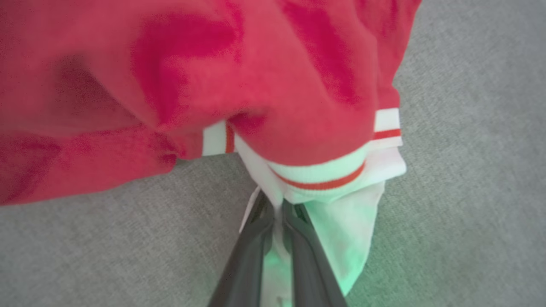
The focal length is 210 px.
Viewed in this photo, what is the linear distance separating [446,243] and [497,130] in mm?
78

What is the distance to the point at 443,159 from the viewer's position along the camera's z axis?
11.4 centimetres

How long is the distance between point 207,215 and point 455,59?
6.43 inches

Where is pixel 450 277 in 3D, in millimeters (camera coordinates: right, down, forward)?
(95, 67, 111)

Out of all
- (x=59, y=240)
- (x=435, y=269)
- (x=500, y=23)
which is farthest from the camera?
(x=500, y=23)

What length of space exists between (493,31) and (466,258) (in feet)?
0.49

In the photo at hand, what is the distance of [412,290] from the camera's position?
0.349ft

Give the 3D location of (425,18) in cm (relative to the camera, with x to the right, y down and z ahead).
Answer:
(9.0, -7.9, 12.2)

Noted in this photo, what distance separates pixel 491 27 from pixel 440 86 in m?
0.07

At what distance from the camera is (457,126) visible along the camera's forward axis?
4.66 inches

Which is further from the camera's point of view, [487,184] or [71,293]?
[487,184]

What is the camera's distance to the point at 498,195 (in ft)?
0.40

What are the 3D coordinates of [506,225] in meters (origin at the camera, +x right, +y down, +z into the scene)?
(0.140, 0.044, 0.121)

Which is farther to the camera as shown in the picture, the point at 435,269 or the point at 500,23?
the point at 500,23

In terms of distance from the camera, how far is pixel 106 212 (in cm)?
8.8

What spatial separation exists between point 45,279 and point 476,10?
283 mm

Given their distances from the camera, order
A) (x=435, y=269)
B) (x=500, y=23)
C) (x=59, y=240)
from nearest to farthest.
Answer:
1. (x=59, y=240)
2. (x=435, y=269)
3. (x=500, y=23)

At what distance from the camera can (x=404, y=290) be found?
10.6cm

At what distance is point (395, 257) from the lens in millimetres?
106

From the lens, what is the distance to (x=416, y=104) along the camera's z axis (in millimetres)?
113

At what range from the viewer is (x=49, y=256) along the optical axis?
87mm

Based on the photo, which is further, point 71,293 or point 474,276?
point 474,276

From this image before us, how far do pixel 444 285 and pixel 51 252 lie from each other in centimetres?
19.0
